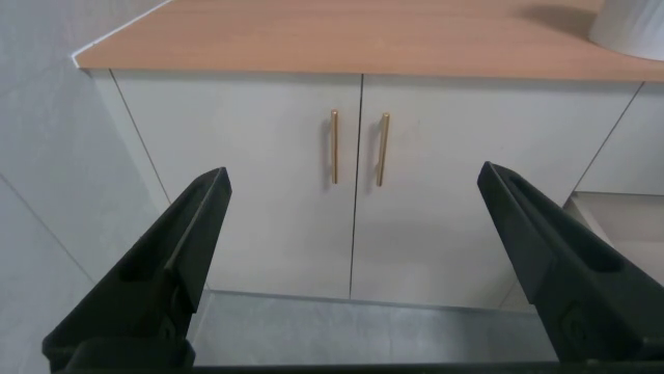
From where this photo was taken, how far away is the cupboard doors at pixel <349, 187>? Answer: 0.638m
Could you estimate how far the surface at <529, 143> is from the camera? Answer: 0.538m
Does the camera see the surface at <305, 304> from a shorter distance than the surface at <74, 60>? Yes or no? Answer: no
Along the viewing direction, how far away is the surface at <171, 153>? Answer: 0.616m
Judge whether the surface at <359, 86> lies more than 0.2m away from the camera. Yes or no? Answer: yes
How far from the cupboard doors at pixel <349, 187> is the surface at <529, 143>? Answer: 0.316m
